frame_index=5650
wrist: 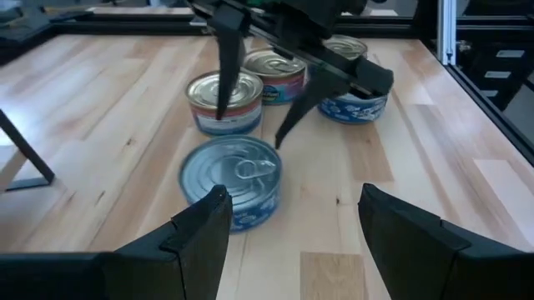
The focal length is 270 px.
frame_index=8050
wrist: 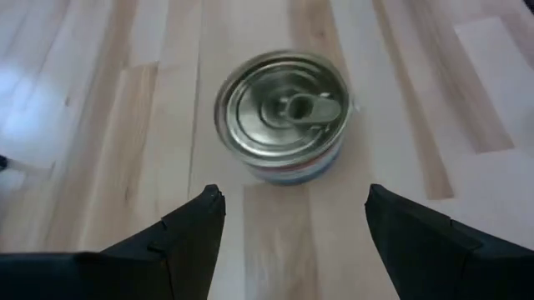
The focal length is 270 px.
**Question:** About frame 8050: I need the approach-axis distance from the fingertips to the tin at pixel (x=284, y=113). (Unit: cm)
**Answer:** 7.2

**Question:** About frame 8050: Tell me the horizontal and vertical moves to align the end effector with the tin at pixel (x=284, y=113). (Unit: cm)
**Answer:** left: 0.1 and up: 2.1

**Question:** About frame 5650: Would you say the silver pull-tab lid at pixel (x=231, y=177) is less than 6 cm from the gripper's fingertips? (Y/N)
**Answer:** N

